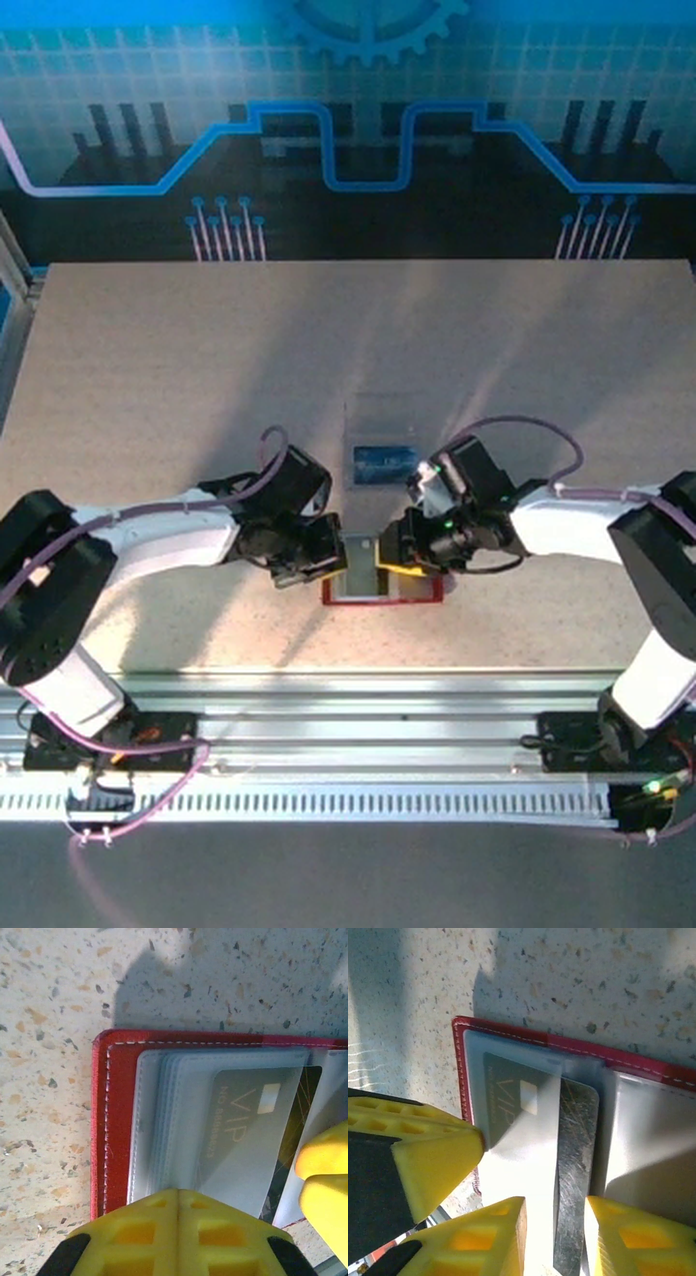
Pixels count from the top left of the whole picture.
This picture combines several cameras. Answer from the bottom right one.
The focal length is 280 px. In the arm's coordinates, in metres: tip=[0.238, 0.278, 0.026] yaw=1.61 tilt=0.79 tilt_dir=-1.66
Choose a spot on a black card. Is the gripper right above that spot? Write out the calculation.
Black card: pixel (576, 1146)
Spot straight below the gripper: (572, 1198)
Gap right in the image: about 0.002 m
Gap up in the image: about 0.021 m
Image right, in the arm's axes = (cos(yaw), sin(yaw)) = (cos(1.61), sin(1.61)) = (-0.039, 0.999)
Image up, in the arm's axes = (-sin(yaw), cos(yaw)) = (-0.999, -0.039)
Move = gap right * image right + gap up * image up = 0.002 * (-0.039, 0.999) + 0.021 * (-0.999, -0.039) = (-0.021, 0.001) m
Target = tip + move = (0.238, 0.278) + (-0.021, 0.001) = (0.217, 0.279) m
Length of the move = sqrt((-0.021)^2 + 0.001^2) = 0.021 m
Lined up (within 0.02 m)? 0.021 >= 0.02, so no
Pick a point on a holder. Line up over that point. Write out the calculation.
Holder: pixel (503, 1030)
Spot straight below the gripper: (572, 1198)
Gap right in the image: about -0.043 m
Gap up in the image: about 0.053 m
Image right, in the arm's axes = (cos(yaw), sin(yaw)) = (cos(1.61), sin(1.61)) = (-0.039, 0.999)
Image up, in the arm's axes = (-sin(yaw), cos(yaw)) = (-0.999, -0.039)
Move = gap right * image right + gap up * image up = -0.043 * (-0.039, 0.999) + 0.053 * (-0.999, -0.039) = (-0.051, -0.045) m
Target = tip + move = (0.238, 0.278) + (-0.051, -0.045) = (0.187, 0.233) m
Length of the move = sqrt((-0.051)^2 + (-0.045)^2) = 0.068 m
Lined up before the move (within 0.02 m)? 0.068 >= 0.02, so no
